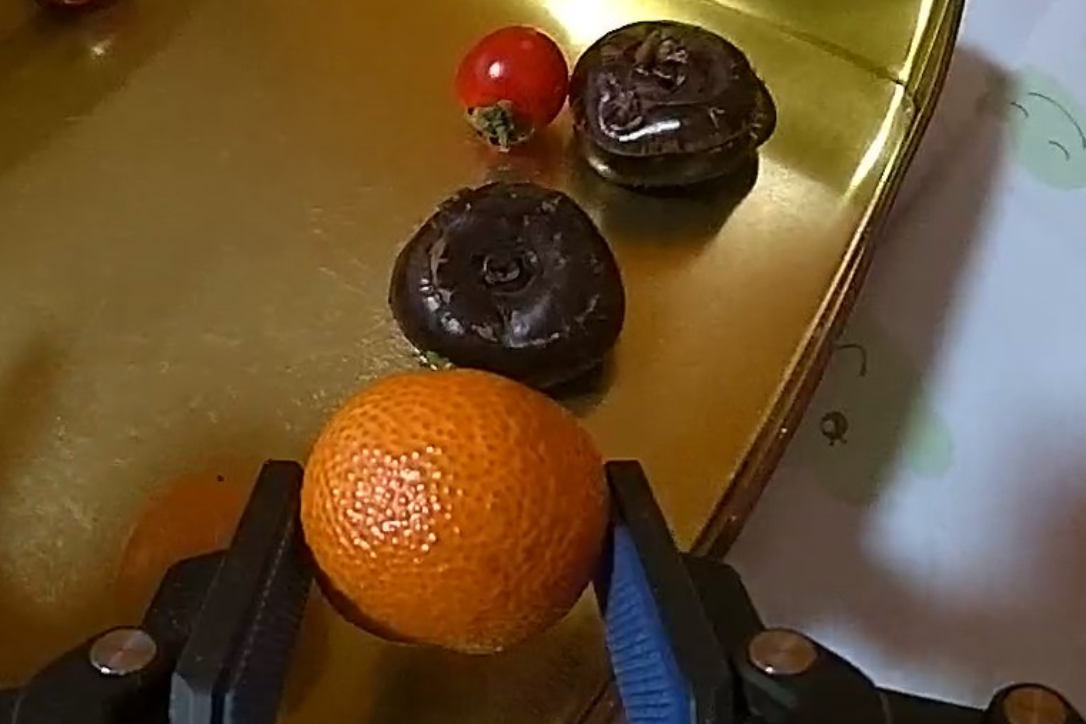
> Determine the physical width of the orange at pixel [455, 513].
1.4 inches
> Which one is farther, camera-wise: the gold metal tray at pixel [92, 254] or the orange at pixel [455, 513]?
the gold metal tray
